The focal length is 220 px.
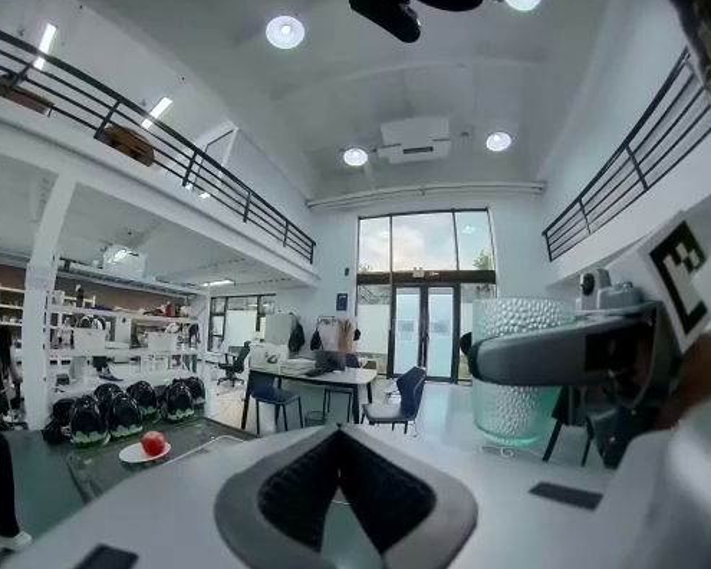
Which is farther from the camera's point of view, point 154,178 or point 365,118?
point 365,118

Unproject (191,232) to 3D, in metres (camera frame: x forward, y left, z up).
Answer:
(2.485, 2.175, 0.781)

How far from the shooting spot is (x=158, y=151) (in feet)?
6.689

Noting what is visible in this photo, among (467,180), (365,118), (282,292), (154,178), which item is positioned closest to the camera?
(154,178)

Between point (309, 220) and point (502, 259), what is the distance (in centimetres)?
496.9

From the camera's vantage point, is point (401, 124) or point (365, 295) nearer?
point (401, 124)

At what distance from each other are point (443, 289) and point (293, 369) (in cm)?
445.7

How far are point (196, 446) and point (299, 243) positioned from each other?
17.019 ft

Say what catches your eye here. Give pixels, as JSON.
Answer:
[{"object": "cup", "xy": [516, 413]}]

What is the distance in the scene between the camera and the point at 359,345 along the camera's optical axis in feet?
17.493

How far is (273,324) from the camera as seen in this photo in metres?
5.298

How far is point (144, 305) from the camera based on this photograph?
4721mm

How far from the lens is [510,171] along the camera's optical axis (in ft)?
15.346

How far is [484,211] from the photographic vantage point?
205.75 inches

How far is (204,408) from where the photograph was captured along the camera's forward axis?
2.134m

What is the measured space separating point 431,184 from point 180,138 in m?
5.041

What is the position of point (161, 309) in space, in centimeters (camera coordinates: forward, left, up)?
(213.1, 243.2, -23.7)

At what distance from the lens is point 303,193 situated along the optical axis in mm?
5588
